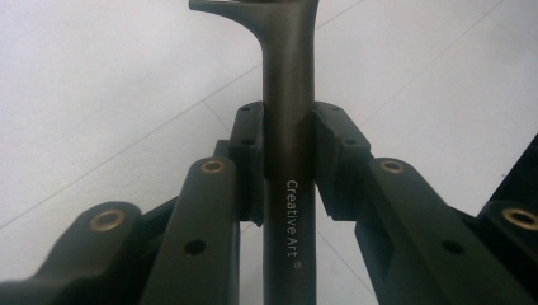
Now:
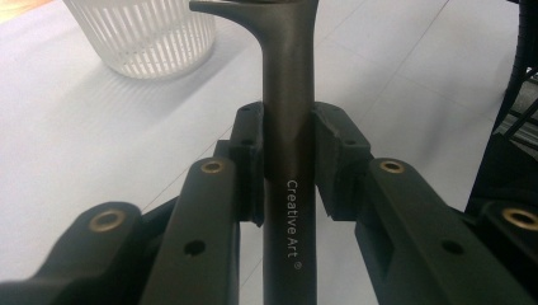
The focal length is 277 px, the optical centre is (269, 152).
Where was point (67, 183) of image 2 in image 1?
[162, 40]
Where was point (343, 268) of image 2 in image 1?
hidden
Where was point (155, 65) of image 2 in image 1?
out of view
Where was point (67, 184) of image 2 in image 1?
[162, 41]
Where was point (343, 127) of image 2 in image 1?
on the gripper
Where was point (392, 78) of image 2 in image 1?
[482, 19]
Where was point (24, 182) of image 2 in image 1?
[122, 30]
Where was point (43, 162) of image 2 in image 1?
[139, 15]
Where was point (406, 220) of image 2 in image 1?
on the gripper
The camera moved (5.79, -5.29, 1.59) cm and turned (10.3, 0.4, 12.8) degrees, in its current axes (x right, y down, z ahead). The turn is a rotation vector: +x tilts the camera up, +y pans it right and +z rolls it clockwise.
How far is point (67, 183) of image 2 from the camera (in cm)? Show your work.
In image 1: (162, 40)
Lens distortion: small
With the camera's turn undone = (162, 40) rotated by (-10.3, -0.4, -12.8) degrees = (149, 119)
Parallax in x = 149 - 67 = 82 px
Pixels from centre = 149 - 269 = -120 px
Depth = (focal length × move right - pixels from centre × move ahead) / parallax = (277 × 5.79 - (-120) × 1.59) / 82 = (1603.83 - (-190.8)) / 82 = 1794.63 / 82 = 21.9 cm
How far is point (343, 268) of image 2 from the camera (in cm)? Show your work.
In image 1: hidden, so can't triangulate
Estimated depth ≈ 19.4 cm
